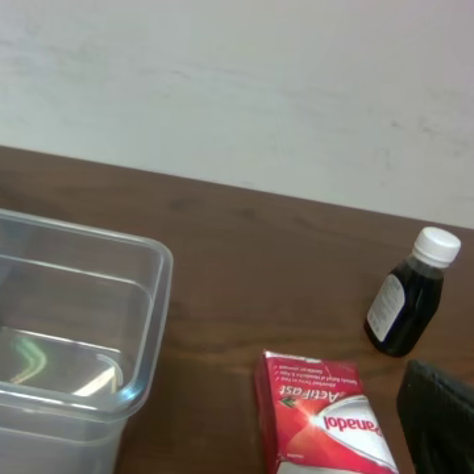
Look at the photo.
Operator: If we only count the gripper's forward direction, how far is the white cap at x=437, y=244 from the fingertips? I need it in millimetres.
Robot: 224 millimetres
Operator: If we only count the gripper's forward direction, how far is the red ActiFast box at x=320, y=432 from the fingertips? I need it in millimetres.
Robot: 106 millimetres
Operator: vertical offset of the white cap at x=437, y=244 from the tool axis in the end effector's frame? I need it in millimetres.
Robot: Down by 71 millimetres
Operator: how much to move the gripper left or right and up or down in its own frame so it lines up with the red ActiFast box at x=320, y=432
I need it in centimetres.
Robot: Right by 7.7 centimetres / down by 13.6 centimetres
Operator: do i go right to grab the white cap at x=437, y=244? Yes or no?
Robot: Yes
